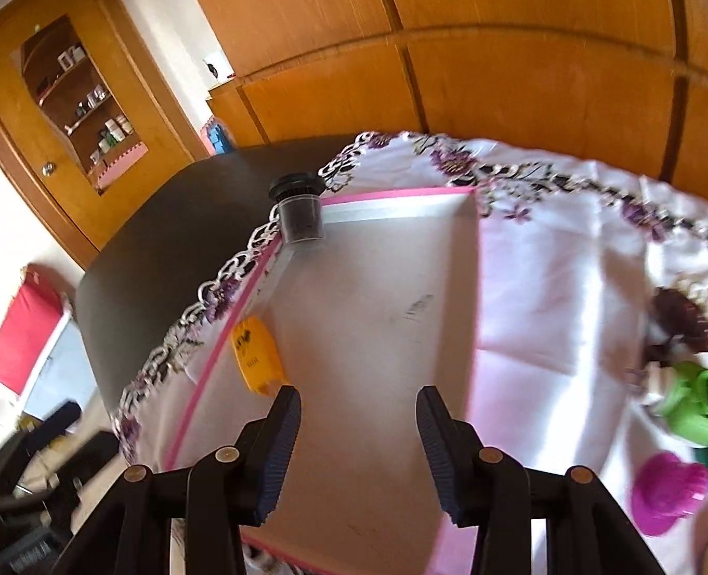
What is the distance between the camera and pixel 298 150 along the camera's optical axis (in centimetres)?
54.6

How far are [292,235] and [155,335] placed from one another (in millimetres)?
217

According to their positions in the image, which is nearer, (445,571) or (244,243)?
(445,571)

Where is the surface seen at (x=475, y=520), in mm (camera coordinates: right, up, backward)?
(30, -58, -60)

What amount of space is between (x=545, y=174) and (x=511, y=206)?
81mm

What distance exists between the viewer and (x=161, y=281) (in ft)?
1.37

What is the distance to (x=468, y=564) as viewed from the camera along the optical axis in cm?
11.4

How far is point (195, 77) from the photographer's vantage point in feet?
4.07

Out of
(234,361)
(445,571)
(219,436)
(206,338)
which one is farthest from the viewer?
(206,338)

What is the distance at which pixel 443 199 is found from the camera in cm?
27.9

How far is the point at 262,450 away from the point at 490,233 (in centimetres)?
25.3

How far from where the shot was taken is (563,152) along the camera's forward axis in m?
0.35

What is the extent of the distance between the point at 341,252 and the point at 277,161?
339 millimetres

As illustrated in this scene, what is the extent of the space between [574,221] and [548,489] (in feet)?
0.87

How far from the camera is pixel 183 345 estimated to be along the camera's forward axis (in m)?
0.30

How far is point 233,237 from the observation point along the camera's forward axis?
1.345 ft

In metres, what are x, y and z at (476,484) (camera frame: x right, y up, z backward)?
(0.032, -0.050, -0.066)

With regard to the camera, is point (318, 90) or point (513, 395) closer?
point (513, 395)

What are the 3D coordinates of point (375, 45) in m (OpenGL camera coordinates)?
(0.030, 0.362, -0.376)

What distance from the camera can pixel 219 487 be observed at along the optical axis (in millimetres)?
60

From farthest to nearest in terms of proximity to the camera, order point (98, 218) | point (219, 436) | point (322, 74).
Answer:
point (98, 218)
point (322, 74)
point (219, 436)

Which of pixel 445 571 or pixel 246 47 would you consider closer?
pixel 445 571

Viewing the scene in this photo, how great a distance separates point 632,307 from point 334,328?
24.0cm
